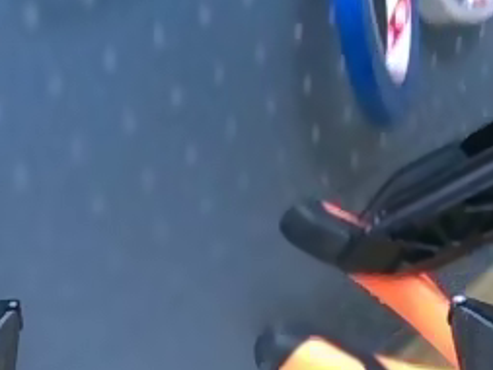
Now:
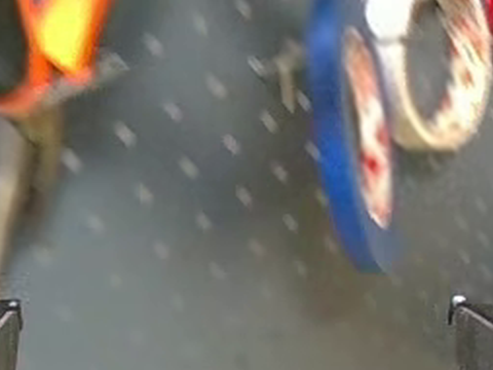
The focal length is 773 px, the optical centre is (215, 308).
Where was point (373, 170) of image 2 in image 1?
[394, 31]
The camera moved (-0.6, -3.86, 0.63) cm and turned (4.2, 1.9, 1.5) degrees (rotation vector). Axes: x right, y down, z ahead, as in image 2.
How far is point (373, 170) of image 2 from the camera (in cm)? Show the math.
Match in image 1: (394, 31)
Lens distortion: small
Corrected for the turn = (394, 31) rotated by (-4.2, -1.9, -1.5) degrees = (357, 91)
Parallax in y = 91 − 170 = -79 px
Pixels from centre = 91 − 308 = -217 px
Depth = (focal length × move down − pixels from centre × move ahead) / parallax = (773 × (-3.86) − (-217) × 0.63) / (-79) = (-2983.78 − (-136.71)) / (-79) = -2847.07 / (-79) = 36.0 cm
